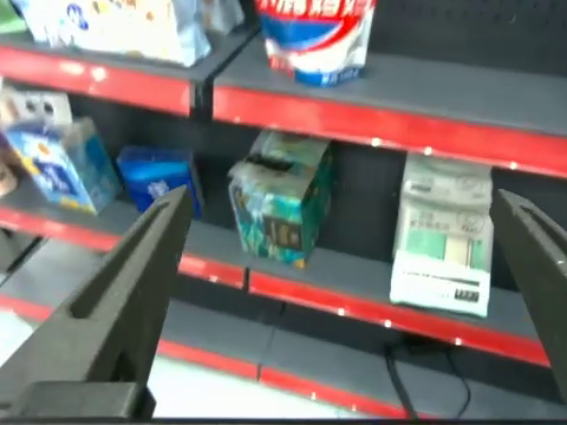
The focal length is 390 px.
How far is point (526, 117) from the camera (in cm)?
43.0
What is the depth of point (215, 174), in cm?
83.2
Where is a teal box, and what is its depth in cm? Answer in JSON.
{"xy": [62, 154], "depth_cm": 73.3}
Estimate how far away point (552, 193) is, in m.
0.765
